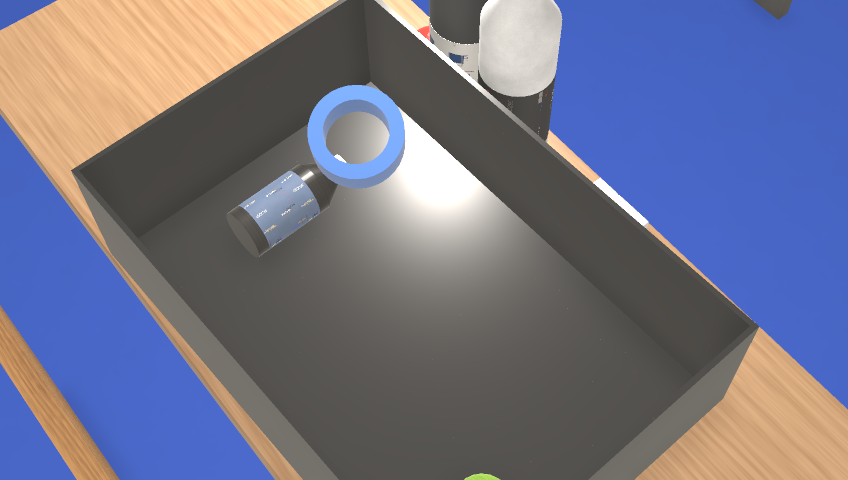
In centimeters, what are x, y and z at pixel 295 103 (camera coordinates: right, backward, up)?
(-15.7, -140.6, 16.6)

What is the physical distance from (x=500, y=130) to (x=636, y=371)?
12.01 inches

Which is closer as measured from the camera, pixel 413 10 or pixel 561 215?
pixel 561 215

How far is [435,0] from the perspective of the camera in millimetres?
1286

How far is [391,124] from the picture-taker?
4.294 ft

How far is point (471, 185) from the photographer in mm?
1401

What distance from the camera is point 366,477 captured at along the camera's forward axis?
1.21 m

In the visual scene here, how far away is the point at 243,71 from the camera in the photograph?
1.29 metres

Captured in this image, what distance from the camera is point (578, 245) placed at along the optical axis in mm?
1296

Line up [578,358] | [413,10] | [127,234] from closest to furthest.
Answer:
[127,234] → [578,358] → [413,10]

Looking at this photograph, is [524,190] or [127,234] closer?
[127,234]

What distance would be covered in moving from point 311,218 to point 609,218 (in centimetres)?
35.8

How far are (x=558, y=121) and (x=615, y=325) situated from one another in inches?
54.12

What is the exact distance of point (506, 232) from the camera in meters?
1.36

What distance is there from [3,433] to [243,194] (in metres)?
1.12

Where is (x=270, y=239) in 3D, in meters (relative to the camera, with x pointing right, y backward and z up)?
(-0.176, -1.319, 0.001)

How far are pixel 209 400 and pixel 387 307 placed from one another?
3.474 feet

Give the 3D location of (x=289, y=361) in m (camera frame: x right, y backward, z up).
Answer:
(-0.149, -1.281, -0.135)

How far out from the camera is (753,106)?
8.637ft

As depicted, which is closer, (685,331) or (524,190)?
(685,331)

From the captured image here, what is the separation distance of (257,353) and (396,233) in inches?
8.62

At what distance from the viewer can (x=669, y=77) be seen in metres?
2.68

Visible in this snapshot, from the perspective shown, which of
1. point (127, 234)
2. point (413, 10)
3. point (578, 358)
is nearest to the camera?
point (127, 234)
